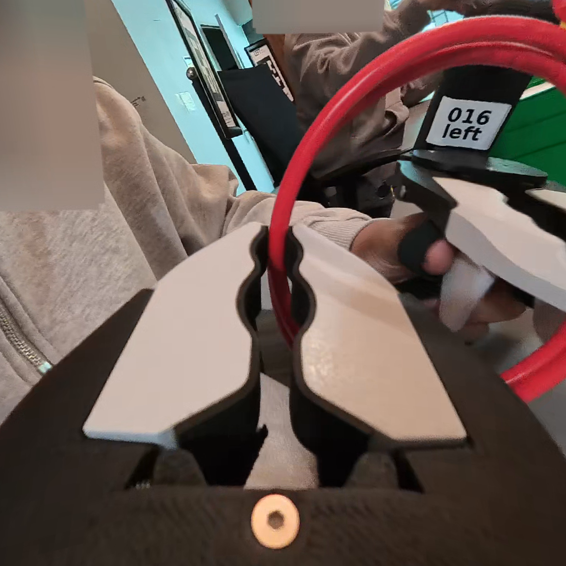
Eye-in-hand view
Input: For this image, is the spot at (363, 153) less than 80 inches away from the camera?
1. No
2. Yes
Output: 2. Yes
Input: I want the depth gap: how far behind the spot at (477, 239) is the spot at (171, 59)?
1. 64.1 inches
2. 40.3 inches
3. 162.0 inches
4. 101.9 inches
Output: 3. 162.0 inches
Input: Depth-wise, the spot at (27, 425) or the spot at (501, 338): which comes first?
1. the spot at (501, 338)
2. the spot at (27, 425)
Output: 2. the spot at (27, 425)
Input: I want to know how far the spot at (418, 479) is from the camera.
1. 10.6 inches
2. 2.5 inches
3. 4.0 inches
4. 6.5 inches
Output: 2. 2.5 inches
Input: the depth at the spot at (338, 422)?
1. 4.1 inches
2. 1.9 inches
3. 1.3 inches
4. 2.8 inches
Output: 4. 2.8 inches
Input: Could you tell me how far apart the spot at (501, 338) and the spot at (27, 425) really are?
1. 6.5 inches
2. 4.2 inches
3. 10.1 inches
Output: 3. 10.1 inches
